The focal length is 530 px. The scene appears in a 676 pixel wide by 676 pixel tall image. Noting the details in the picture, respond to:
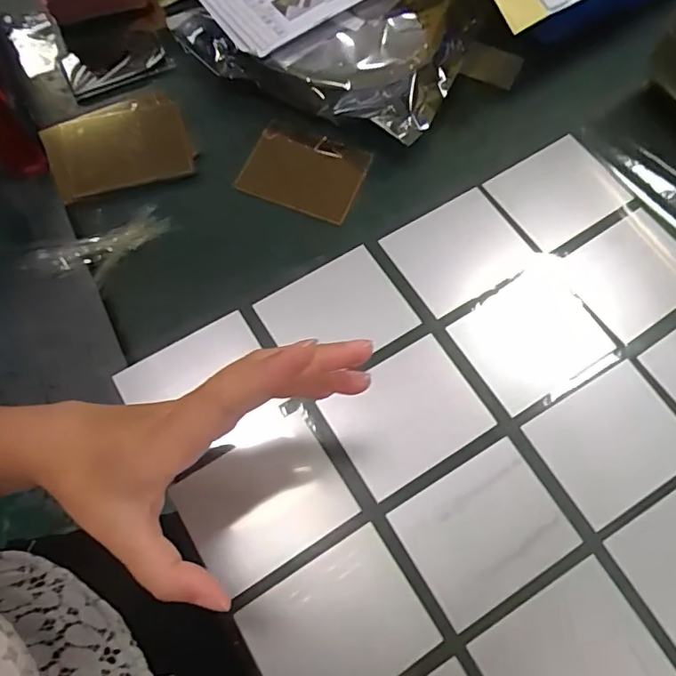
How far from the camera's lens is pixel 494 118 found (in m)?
0.470

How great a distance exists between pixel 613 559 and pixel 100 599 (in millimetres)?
377

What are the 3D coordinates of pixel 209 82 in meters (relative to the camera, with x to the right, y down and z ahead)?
(-0.115, -0.228, 0.477)

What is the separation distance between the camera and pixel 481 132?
463 millimetres

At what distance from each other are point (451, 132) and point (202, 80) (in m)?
0.226

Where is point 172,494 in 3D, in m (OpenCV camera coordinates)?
(-0.108, 0.102, 0.349)

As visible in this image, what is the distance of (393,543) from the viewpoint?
34.2cm

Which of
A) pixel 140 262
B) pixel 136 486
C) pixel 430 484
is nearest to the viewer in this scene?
pixel 136 486

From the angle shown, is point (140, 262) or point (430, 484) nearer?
point (430, 484)

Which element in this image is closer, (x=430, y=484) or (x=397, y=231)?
(x=430, y=484)

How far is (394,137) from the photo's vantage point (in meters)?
0.431

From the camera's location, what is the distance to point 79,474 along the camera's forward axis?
250 mm

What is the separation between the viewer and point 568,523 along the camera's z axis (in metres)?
0.349

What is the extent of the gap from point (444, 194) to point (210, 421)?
0.299 meters

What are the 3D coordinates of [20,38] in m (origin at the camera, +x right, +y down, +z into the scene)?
(-0.305, -0.287, 0.513)

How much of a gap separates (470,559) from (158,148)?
1.295 feet

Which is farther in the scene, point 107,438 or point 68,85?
point 68,85

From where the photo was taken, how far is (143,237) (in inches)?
16.59

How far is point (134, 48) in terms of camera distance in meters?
0.495

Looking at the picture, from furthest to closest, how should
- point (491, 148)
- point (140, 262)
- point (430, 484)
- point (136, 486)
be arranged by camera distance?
point (491, 148), point (140, 262), point (430, 484), point (136, 486)

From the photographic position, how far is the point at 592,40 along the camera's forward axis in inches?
20.10

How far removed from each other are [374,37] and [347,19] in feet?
0.091

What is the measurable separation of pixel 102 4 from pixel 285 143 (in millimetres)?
217
